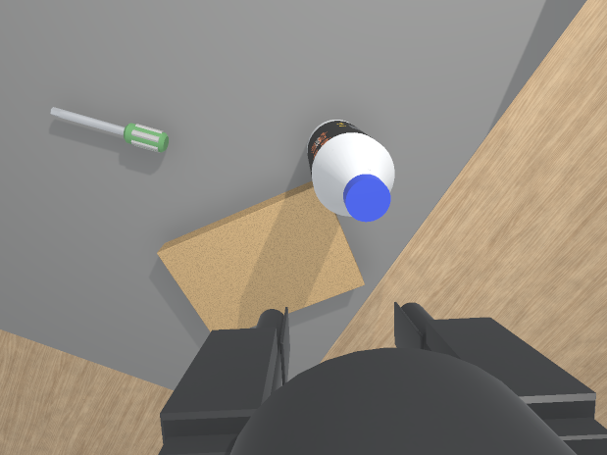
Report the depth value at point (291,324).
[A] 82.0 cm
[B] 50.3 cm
B

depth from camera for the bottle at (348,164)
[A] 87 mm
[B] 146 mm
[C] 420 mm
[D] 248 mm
D

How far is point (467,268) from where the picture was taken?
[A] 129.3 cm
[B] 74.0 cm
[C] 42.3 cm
A

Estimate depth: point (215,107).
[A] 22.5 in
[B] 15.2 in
B

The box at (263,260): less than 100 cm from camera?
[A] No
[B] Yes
B

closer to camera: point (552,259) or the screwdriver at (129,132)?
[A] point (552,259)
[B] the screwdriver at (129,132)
B

